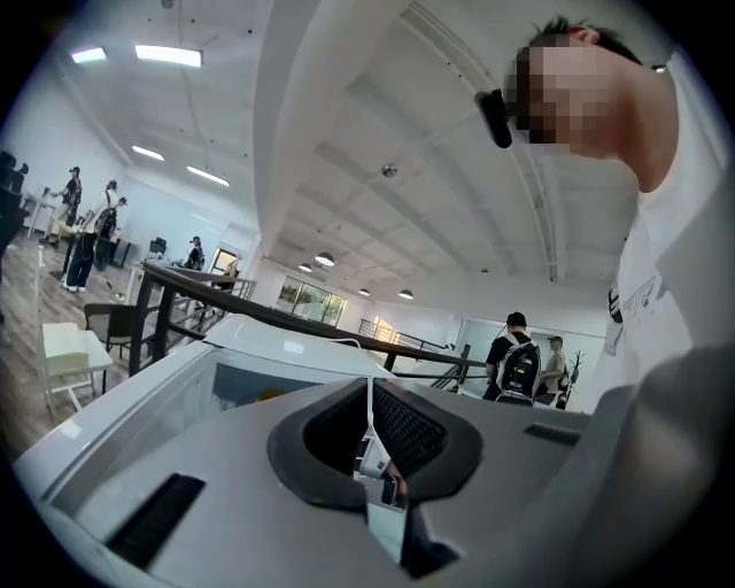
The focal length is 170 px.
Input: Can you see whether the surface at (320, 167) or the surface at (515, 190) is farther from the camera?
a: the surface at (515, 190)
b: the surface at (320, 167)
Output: b
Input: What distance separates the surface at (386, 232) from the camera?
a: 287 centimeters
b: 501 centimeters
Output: b
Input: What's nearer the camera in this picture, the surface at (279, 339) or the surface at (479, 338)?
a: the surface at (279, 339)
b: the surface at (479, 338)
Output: a
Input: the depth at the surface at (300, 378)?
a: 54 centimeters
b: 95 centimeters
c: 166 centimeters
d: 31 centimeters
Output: d
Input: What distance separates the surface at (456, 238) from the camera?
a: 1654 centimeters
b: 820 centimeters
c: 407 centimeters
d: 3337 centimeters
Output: c
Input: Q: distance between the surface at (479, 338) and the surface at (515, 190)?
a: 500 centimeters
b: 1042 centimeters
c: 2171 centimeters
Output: a
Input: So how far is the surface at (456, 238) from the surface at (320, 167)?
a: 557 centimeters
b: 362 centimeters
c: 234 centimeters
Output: b
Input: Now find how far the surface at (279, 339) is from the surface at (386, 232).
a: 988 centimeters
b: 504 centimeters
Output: b
